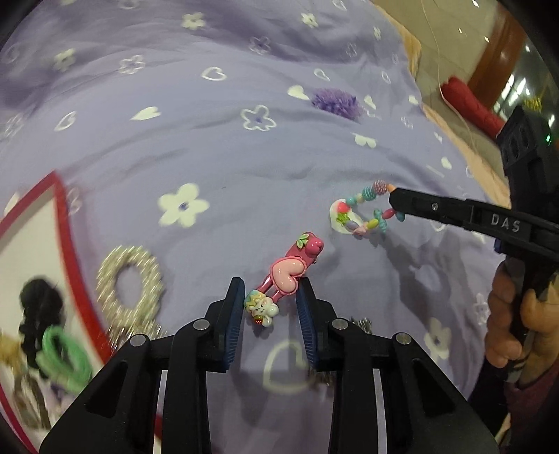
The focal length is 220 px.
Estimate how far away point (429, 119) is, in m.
0.51
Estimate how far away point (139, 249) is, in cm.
13.7
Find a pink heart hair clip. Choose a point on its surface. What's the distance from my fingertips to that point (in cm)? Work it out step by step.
Where the fingertips would meet: pixel (269, 286), depth: about 13.1 cm
Pink heart hair clip: pixel (286, 271), depth: about 11.6 cm
Forward = object depth - fingertip depth = 11.6 - 13.1 = -1.5 cm
Right of the fingertips: about 0.9 cm
Down from the fingertips: about -1.2 cm
Straight-line distance = sqrt(forward^2 + right^2 + down^2) = sqrt((-1.5)^2 + 0.9^2 + (-1.2)^2) = 2.1 cm
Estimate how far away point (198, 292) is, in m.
0.14
